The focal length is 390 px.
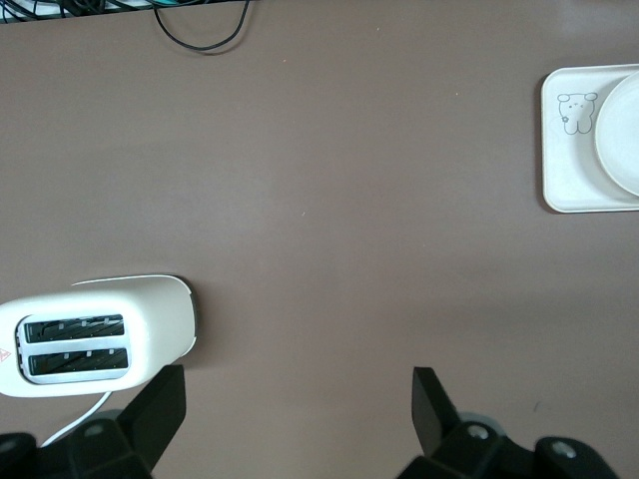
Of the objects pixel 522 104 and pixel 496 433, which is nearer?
pixel 496 433

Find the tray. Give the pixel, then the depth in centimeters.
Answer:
(569, 170), 59.6 centimeters

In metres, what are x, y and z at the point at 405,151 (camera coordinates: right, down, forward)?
(0.131, -0.146, 0.609)

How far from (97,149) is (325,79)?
0.389 m

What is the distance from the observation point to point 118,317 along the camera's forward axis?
1.728 ft

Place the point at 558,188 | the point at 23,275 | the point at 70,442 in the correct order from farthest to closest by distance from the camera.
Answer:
the point at 23,275, the point at 558,188, the point at 70,442

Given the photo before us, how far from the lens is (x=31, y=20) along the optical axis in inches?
24.64

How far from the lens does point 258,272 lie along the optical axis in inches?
24.53

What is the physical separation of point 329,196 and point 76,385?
17.05 inches

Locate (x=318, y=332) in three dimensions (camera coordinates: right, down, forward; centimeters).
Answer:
(-0.7, 14.3, 62.2)

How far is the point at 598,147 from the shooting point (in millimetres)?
587

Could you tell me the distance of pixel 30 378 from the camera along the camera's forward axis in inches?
19.38

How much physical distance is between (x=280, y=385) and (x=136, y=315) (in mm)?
264

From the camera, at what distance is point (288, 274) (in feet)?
2.039

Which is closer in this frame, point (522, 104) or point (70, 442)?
point (70, 442)

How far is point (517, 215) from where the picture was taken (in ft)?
1.986

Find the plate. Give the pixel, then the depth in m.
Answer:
(621,140), 0.592 m

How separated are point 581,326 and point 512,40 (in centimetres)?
46.3

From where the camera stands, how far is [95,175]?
62.9cm
